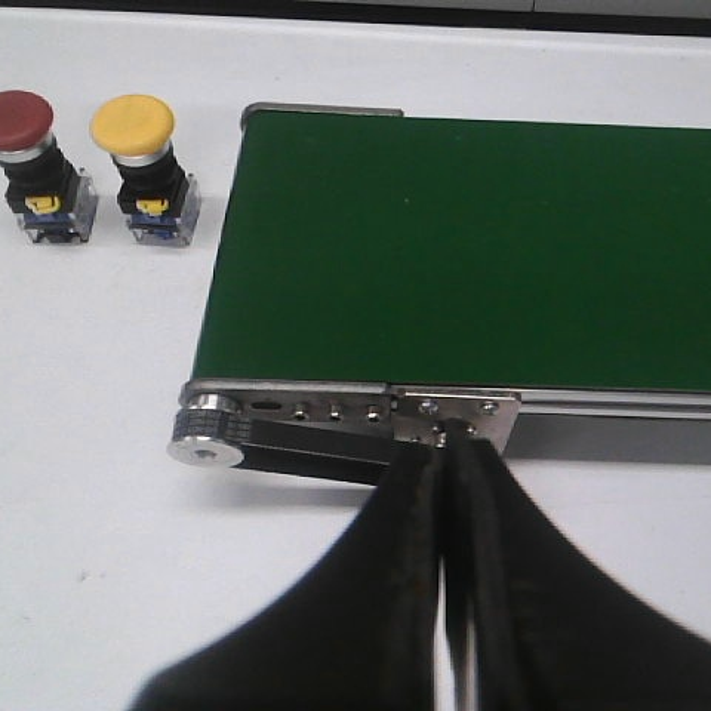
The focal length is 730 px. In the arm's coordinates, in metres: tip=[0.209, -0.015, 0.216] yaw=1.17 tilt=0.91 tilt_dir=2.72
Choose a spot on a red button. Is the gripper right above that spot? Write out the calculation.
Red button: pixel (9, 119)
Where the gripper would land: (406, 684)
Offset right in the image ≈ -0.194 m
Offset up in the image ≈ 0.226 m
Image right, in the arm's axes = (cos(yaw), sin(yaw)) = (cos(1.17), sin(1.17)) = (0.390, 0.921)
Image up, in the arm's axes = (-sin(yaw), cos(yaw)) = (-0.921, 0.390)
Move = offset right * image right + offset up * image up = -0.194 * (0.390, 0.921) + 0.226 * (-0.921, 0.390) = (-0.284, -0.091) m
New position = tip + move = (0.209, -0.015) + (-0.284, -0.091) = (-0.075, -0.106) m
Length of the move = sqrt((-0.284)^2 + (-0.091)^2) = 0.298 m
Lined up (within 0.02 m)? 0.298 >= 0.02, so no
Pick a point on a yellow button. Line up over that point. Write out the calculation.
Yellow button: pixel (134, 125)
Where the gripper would land: (406, 684)
Offset right in the image ≈ -0.138 m
Offset up in the image ≈ 0.227 m
Image right, in the arm's axes = (cos(yaw), sin(yaw)) = (cos(1.17), sin(1.17)) = (0.390, 0.921)
Image up, in the arm's axes = (-sin(yaw), cos(yaw)) = (-0.921, 0.390)
Move = offset right * image right + offset up * image up = -0.138 * (0.390, 0.921) + 0.227 * (-0.921, 0.390) = (-0.263, -0.039) m
New position = tip + move = (0.209, -0.015) + (-0.263, -0.039) = (-0.054, -0.054) m
Length of the move = sqrt((-0.263)^2 + (-0.039)^2) = 0.266 m
Lined up already (within 0.02 m)? 0.266 >= 0.02, so no
